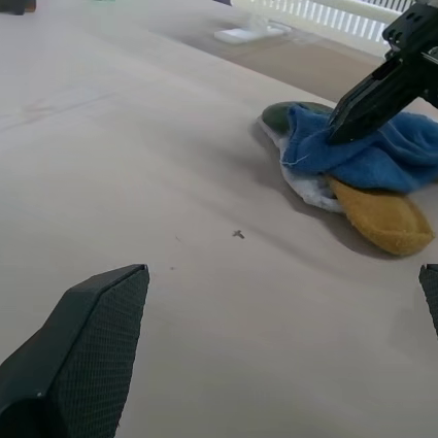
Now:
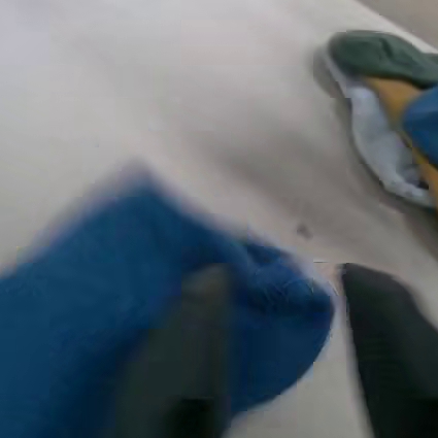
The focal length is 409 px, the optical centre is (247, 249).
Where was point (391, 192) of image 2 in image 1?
[309, 204]
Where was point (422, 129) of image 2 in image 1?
[328, 157]
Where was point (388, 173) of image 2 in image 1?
[305, 191]
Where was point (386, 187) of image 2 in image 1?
[305, 200]
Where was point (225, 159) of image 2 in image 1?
[178, 193]
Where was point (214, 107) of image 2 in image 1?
[171, 161]
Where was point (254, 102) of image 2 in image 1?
[202, 156]
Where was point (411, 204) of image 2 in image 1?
[328, 212]
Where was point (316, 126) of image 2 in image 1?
[252, 167]
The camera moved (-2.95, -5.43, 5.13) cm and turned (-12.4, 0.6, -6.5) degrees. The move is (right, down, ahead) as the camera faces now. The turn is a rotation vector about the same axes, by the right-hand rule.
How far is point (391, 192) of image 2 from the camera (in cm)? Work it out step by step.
Same point in image 1: (309, 204)
Lens distortion: small
With the camera's turn undone = (309, 204) rotated by (12.4, -0.6, 6.5) degrees = (318, 119)
Disparity in x = 318 - 391 = -73 px
Pixels from centre = 318 - 247 = 71 px
Depth = (focal length * move right - pixels from centre * move ahead) / disparity = (409 * (-2.95) - 71 * 5.13) / (-73) = (-1206.55 - 364.23) / (-73) = -1570.78 / (-73) = 21.5 cm
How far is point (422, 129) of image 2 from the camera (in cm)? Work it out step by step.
Same point in image 1: (328, 157)
Lens distortion: small
With the camera's turn undone = (328, 157) rotated by (12.4, -0.6, 6.5) degrees = (345, 69)
Disparity in x = 345 - 422 = -77 px
Pixels from centre = 345 - 247 = 98 px
Depth = (focal length * move right - pixels from centre * move ahead) / disparity = (409 * (-2.95) - 98 * 5.13) / (-77) = (-1206.55 - 502.74) / (-77) = -1709.29 / (-77) = 22.2 cm
